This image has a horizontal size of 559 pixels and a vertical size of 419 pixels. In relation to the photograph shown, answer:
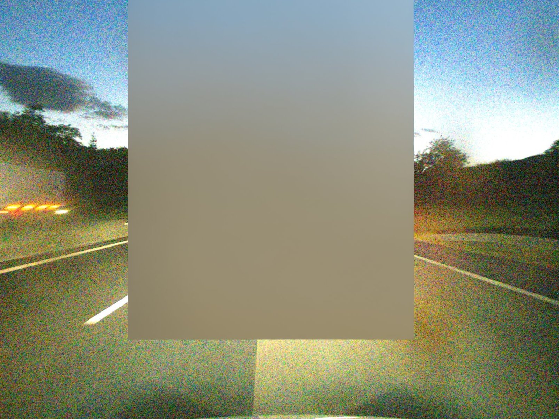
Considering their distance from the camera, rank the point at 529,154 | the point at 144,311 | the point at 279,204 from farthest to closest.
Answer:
the point at 279,204, the point at 529,154, the point at 144,311

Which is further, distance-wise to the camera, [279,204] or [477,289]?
[279,204]

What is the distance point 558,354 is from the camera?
240 inches

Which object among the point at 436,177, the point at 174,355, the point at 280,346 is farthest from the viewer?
the point at 436,177

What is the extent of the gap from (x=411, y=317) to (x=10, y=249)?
39.7ft

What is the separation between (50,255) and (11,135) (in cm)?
5614

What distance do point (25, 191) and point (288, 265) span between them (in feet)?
113

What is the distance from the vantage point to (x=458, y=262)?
17017mm

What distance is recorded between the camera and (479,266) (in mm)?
15603

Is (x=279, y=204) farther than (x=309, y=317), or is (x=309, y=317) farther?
(x=279, y=204)

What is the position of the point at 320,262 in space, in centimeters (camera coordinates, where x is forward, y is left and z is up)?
(1627, -117, -146)

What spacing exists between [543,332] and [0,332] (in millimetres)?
6797

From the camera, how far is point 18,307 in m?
8.53

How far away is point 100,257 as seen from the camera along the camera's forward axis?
16845 mm

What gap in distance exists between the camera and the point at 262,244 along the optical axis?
23.7 metres

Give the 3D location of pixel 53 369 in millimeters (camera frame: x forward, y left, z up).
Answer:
(5247, 2103, -1420)

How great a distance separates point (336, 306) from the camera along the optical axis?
9.08 meters

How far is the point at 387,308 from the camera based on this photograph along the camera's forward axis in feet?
28.8

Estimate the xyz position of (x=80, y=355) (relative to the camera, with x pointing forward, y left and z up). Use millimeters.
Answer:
(5807, 2046, -1432)

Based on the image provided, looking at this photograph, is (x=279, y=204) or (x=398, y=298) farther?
(x=279, y=204)

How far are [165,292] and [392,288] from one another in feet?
14.3

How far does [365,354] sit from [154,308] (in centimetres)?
369

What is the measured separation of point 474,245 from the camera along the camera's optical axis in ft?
76.8
